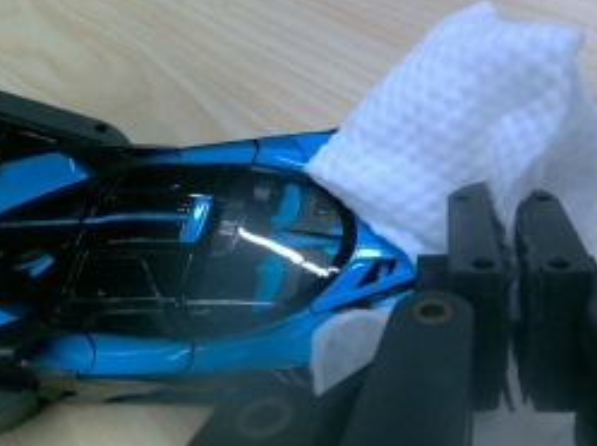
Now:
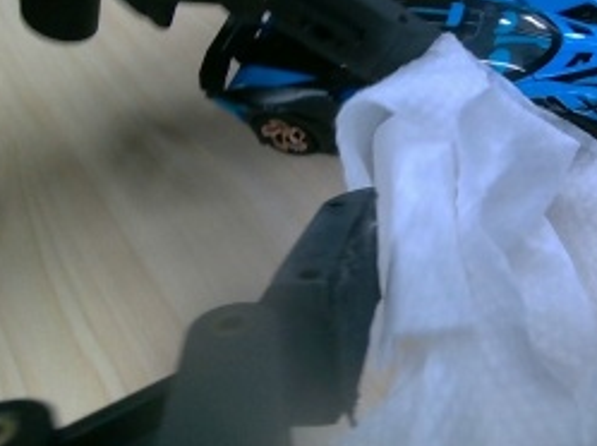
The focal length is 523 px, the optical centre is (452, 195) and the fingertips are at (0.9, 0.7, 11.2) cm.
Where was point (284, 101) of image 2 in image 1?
out of view
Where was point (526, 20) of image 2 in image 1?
[310, 207]
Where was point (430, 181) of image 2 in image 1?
out of view
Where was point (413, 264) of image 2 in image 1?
out of view
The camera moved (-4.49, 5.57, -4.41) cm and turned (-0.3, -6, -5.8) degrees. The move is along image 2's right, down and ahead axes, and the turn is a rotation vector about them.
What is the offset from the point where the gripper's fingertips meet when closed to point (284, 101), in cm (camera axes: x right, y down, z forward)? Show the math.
In image 1: out of view, so can't triangulate
Estimated depth ≈ 16.6 cm
Right of the camera = (x − centre x) × depth ÷ focal length = (284 − 452) × 16.6 ÷ 523 = -5.3 cm
Down from the camera = (y − centre y) × depth ÷ focal length = (101 − 195) × 16.6 ÷ 523 = -3.0 cm
From the fingertips = (right, down, depth) − fingertips = (-5.3, -3.0, 16.6) − (0.9, 0.7, 11.2) = (-6.2, -3.7, 5.4) cm
If I closed now, would that point be between the fingertips? no
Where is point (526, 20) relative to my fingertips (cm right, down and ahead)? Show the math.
In image 1: (310, 207)
Lens distortion: small
Corrected for the turn = (310, 207) rotated by (0.3, 6, 5.8) degrees = (367, 193)
Shift in y = 193 − 20 = 173 px
Pixels from centre = 193 − 195 = -2 px
Depth = (focal length × move down − pixels from centre × move ahead) ÷ shift = (523 × 5.57 − (-2) × (-4.41)) ÷ 173 = (2913.11 − 8.82) ÷ 173 = 2904.29 ÷ 173 = 16.8 cm
Right of the camera = (x − centre x) × depth ÷ focal length = (526 − 452) × 16.8 ÷ 523 = 2.4 cm
Down from the camera = (y − centre y) × depth ÷ focal length = (20 − 195) × 16.8 ÷ 523 = -5.6 cm
From the fingertips = (right, down, depth) − fingertips = (2.4, -5.6, 16.8) − (0.9, 0.7, 11.2) = (1.5, -6.3, 5.6) cm
If I closed now, would that point be between the fingertips? no
